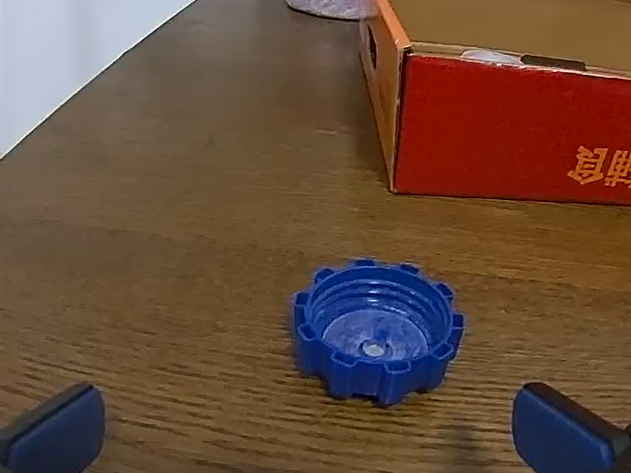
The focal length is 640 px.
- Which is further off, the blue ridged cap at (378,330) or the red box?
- the red box
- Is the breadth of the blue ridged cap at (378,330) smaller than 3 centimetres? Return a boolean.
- false
